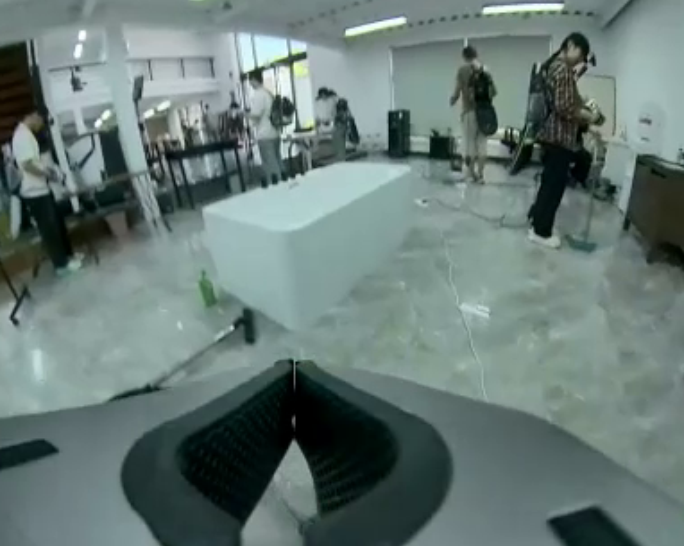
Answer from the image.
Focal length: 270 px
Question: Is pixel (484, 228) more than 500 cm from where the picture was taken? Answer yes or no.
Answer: No

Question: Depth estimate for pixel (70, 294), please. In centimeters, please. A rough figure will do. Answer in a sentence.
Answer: Seen from the camera, pixel (70, 294) lies at a depth of 163 cm.

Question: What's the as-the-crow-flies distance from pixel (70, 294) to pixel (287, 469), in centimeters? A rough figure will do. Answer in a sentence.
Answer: The actual distance between pixel (70, 294) and pixel (287, 469) is close to 227 cm.

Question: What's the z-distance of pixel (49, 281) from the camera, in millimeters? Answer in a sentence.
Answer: Relative to the camera, pixel (49, 281) sits at a depth of 1751 mm.

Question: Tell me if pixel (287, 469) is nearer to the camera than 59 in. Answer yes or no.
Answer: Yes

